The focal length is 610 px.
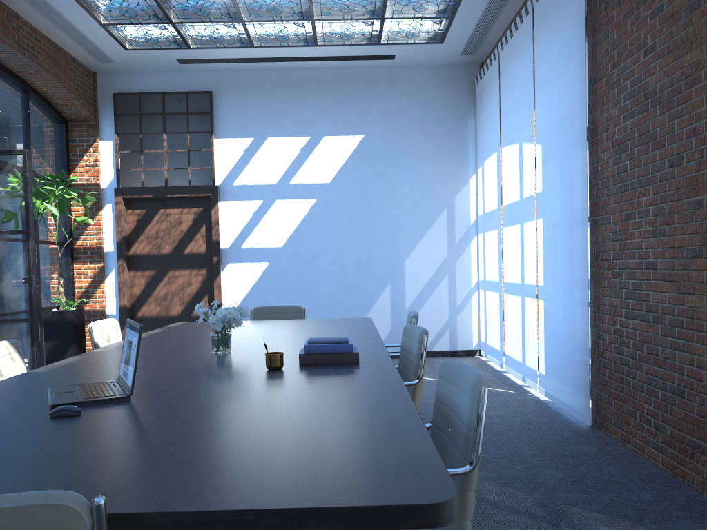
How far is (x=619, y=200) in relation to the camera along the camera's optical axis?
421cm

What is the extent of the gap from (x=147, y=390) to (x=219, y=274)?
19.6ft

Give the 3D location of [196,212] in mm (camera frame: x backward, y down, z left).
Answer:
(-8429, -1055, 2164)

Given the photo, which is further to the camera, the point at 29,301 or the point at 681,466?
the point at 29,301

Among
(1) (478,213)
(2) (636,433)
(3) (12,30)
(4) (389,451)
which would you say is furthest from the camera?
(1) (478,213)

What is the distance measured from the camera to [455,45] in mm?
7610

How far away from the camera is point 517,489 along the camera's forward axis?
137 inches

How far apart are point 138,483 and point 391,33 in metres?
6.82

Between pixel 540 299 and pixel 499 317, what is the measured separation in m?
1.57

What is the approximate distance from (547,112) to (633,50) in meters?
1.47

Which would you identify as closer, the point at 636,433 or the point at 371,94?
the point at 636,433

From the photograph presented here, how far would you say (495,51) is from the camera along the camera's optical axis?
712 centimetres

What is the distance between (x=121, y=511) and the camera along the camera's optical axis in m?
1.22

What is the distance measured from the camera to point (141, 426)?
1896mm

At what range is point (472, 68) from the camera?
27.4 ft

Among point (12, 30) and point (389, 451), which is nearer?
point (389, 451)

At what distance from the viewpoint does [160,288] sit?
333 inches

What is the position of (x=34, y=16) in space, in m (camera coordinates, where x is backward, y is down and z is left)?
(-6.44, -2.87, 3.36)

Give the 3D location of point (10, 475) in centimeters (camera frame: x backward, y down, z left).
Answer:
(-146, 44, 82)

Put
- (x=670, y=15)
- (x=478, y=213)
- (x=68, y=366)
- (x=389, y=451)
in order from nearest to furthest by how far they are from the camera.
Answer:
(x=389, y=451), (x=68, y=366), (x=670, y=15), (x=478, y=213)

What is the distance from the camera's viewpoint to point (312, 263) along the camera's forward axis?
842cm

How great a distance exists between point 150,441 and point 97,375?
4.28 feet

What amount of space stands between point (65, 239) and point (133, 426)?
718cm
